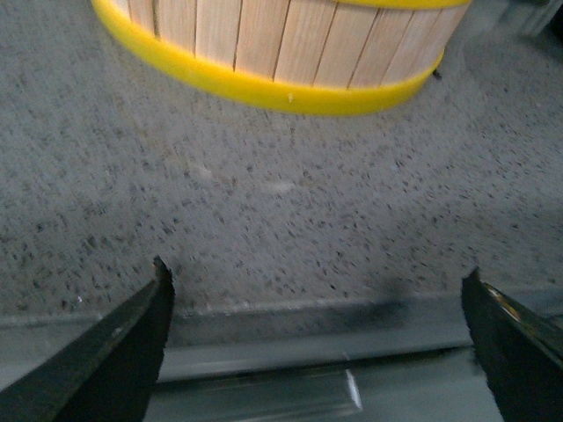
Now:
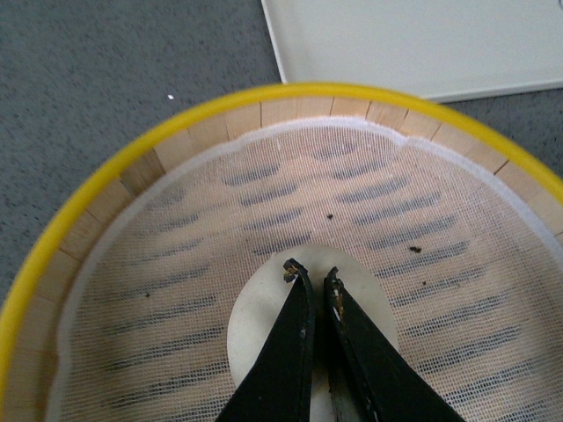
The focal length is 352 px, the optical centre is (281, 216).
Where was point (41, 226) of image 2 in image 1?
out of view
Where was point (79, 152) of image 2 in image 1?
out of view
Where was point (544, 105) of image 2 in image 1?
out of view
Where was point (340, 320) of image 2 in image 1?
on the gripper
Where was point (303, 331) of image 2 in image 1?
on the gripper
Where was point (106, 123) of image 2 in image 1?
out of view
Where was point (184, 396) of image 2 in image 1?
out of view
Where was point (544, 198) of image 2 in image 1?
out of view
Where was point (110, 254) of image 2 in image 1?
out of view
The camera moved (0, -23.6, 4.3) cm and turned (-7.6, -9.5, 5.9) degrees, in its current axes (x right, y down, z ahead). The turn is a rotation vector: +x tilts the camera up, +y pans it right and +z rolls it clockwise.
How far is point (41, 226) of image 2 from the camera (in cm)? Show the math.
Same point in image 1: out of view, so can't triangulate
Depth ≈ 19.4 cm
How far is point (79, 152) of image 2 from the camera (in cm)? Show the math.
Same point in image 1: out of view, so can't triangulate
Depth ≈ 21.7 cm
